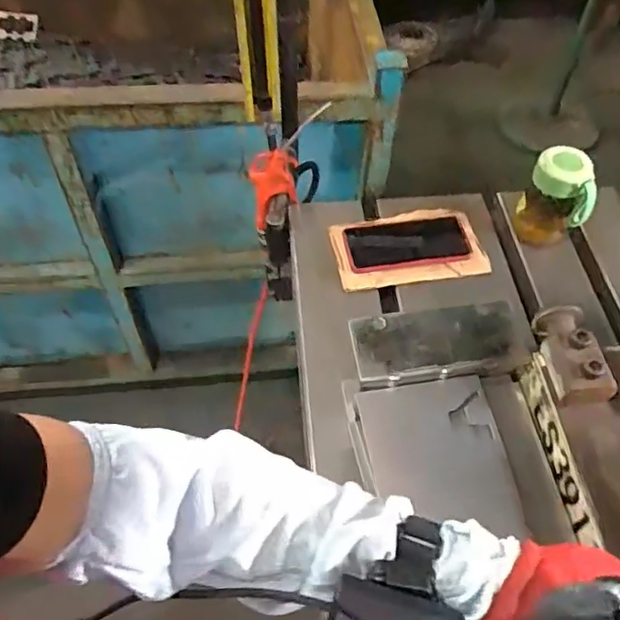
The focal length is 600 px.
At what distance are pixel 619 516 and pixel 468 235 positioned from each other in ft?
1.491

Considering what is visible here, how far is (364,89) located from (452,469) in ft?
2.165

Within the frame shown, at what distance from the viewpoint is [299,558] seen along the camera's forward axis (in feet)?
1.163

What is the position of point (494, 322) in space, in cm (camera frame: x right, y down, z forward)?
(18.6, 1.3, 60.7)

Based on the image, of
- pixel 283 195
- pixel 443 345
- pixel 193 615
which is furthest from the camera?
pixel 193 615

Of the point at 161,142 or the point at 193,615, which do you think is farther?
the point at 193,615

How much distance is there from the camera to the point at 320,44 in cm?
126.7

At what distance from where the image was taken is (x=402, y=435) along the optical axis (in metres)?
0.664

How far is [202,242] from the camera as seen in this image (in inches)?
54.26

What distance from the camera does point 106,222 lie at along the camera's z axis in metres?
1.266

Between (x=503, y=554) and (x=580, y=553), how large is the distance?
2.00 inches

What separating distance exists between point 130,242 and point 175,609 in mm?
808

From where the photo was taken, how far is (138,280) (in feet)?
4.508

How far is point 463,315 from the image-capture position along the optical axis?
2.015ft

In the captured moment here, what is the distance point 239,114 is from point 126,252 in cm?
45.3

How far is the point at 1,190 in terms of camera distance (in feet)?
3.871

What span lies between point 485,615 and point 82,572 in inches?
8.86

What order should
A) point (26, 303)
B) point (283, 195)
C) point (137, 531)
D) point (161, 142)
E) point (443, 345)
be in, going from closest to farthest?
1. point (137, 531)
2. point (443, 345)
3. point (283, 195)
4. point (161, 142)
5. point (26, 303)

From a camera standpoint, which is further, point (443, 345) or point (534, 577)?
point (443, 345)

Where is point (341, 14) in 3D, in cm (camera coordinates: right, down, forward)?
(6.2, -58.8, 120.0)

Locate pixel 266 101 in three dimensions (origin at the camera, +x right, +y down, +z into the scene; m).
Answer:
(-0.061, -0.291, 0.842)

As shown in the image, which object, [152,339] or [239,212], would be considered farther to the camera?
[152,339]

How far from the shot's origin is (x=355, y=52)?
49.24 inches
